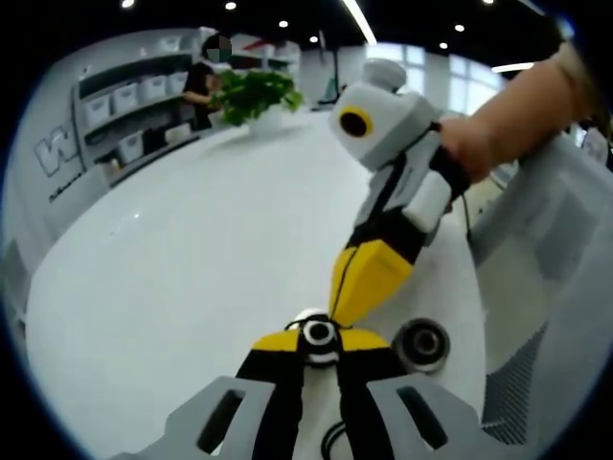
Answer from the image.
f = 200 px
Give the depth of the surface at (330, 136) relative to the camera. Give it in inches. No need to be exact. Somewhere near 25 in.
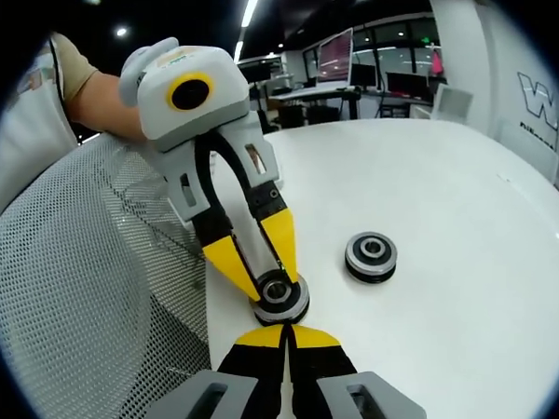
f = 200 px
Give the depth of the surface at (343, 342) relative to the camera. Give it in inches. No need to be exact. Somewhere near 4 in.
